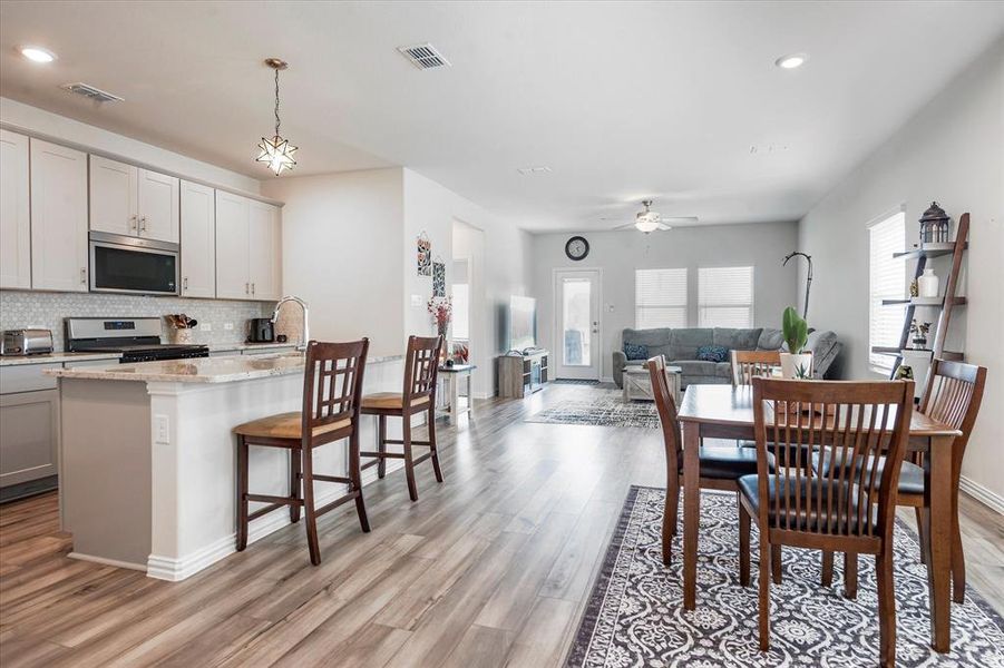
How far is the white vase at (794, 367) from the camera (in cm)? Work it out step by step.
Opposite edges: (781, 365), (812, 365)
Actual span ≈ 15.6 cm
Apparent span = 812 − 781 = 31 px
Focal length ≈ 550 px
Depth = focal length × actual span / apparent span = 550 × 15.6 / 31 = 276.8 cm
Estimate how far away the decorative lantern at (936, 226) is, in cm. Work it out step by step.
Opposite edges: (935, 201), (935, 245)
Actual span ≈ 29.8 cm
Apparent span = 245 − 201 = 44 px
Depth = focal length × actual span / apparent span = 550 × 29.8 / 44 = 372.5 cm
